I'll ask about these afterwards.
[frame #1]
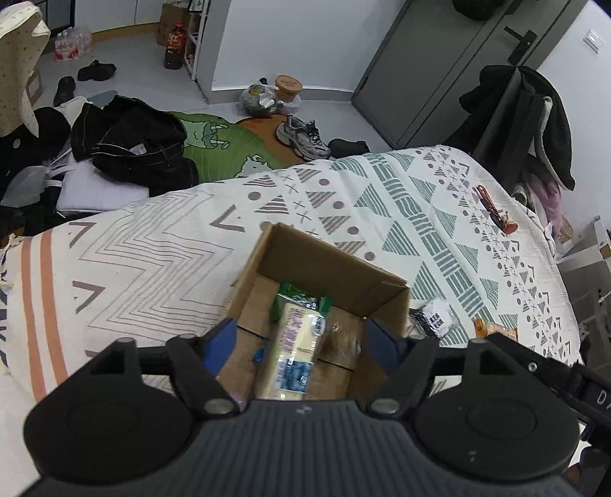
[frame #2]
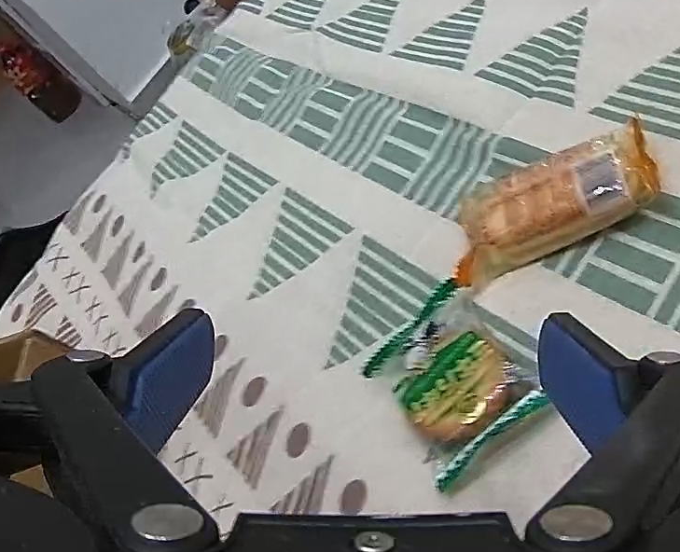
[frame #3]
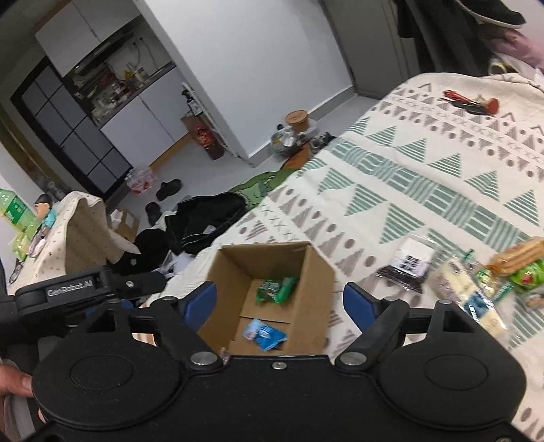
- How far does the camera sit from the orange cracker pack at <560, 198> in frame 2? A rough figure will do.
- 28 centimeters
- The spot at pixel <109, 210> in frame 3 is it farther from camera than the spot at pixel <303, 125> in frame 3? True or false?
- true
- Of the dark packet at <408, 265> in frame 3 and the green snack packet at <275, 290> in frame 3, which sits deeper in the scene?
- the green snack packet
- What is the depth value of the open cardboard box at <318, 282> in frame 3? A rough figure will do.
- 29 centimeters
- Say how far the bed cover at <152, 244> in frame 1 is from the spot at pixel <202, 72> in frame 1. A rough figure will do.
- 122 centimeters
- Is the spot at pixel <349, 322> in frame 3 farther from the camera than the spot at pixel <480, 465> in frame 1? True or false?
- true
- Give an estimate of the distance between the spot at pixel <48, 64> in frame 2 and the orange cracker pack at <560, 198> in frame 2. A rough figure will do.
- 176 centimeters
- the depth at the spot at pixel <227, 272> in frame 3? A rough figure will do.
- 38 centimeters
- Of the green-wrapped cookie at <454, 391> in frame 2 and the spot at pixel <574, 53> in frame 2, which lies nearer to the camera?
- the green-wrapped cookie at <454, 391> in frame 2
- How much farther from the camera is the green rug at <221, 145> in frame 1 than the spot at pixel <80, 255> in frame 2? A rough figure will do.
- 48 centimeters
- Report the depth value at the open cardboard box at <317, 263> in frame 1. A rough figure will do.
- 29 centimeters
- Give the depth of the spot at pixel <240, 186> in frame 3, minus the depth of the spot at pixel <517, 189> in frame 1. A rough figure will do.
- 69 centimeters
